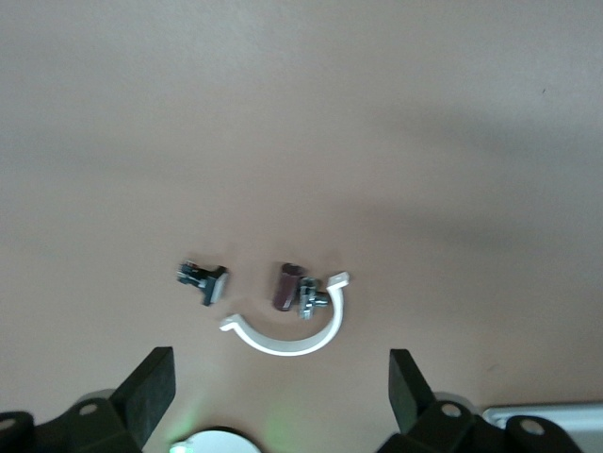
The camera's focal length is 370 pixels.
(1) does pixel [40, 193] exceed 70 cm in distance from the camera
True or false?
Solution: False
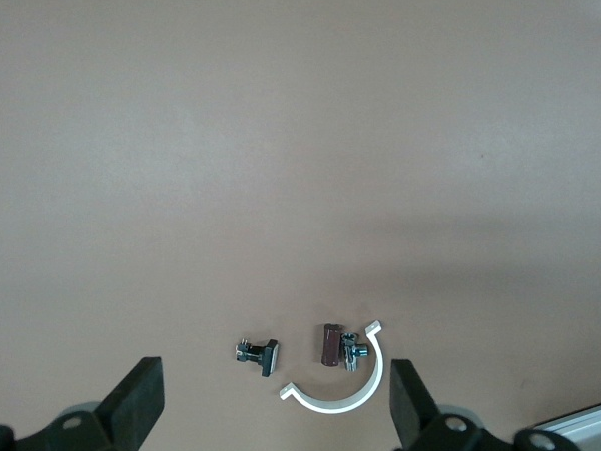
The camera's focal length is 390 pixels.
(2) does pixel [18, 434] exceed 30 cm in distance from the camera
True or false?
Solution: True
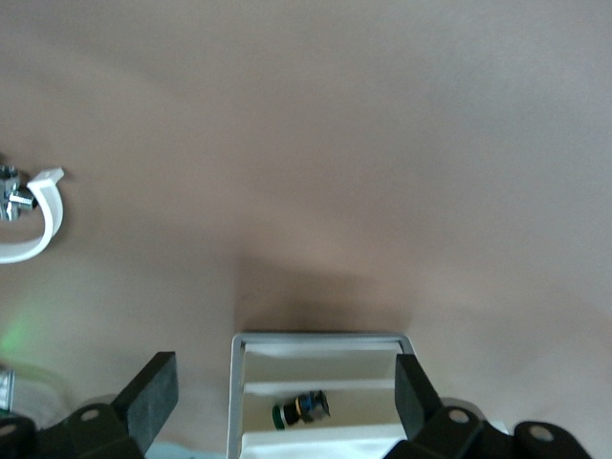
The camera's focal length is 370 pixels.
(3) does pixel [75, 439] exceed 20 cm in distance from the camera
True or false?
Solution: False
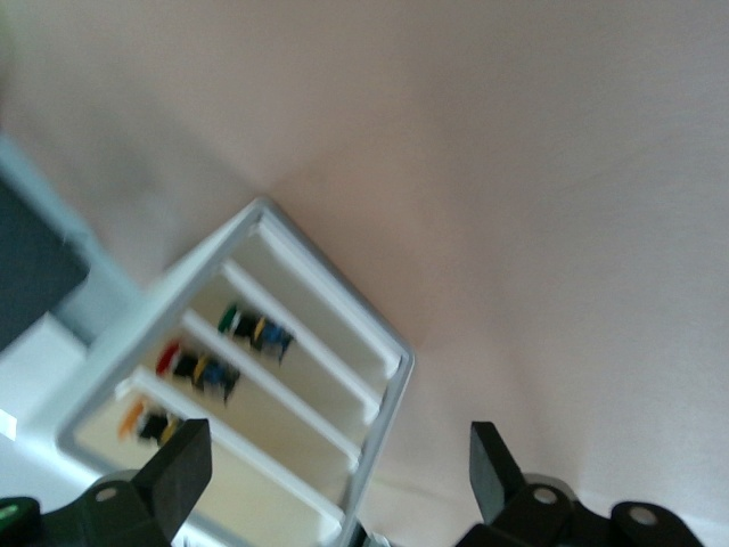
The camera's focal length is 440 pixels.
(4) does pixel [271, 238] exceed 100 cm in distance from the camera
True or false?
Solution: False
